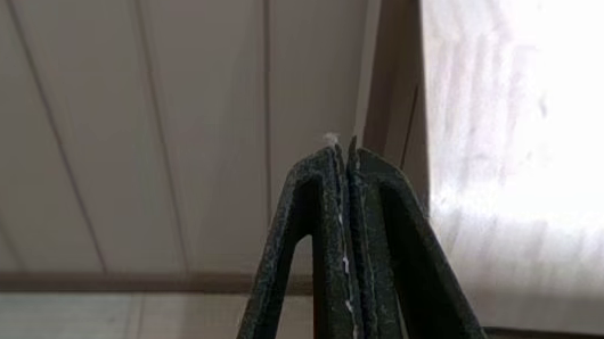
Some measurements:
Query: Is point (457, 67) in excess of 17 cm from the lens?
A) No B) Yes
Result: B) Yes
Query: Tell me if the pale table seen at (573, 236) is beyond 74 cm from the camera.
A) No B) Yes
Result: A) No
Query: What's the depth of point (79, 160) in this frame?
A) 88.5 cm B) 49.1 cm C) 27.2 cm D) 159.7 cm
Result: A) 88.5 cm
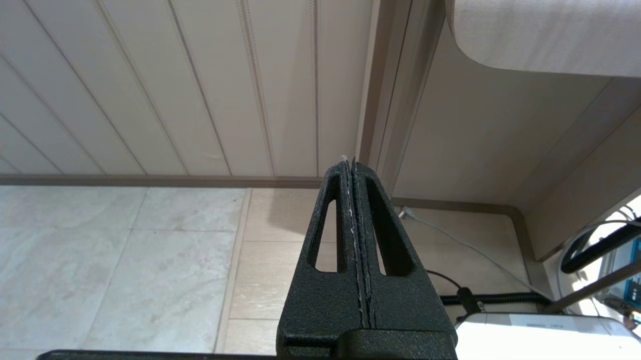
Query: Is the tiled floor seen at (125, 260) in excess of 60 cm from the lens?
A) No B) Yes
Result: B) Yes
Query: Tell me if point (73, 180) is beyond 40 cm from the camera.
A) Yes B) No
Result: A) Yes
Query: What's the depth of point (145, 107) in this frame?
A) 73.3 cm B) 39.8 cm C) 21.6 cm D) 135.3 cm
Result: A) 73.3 cm
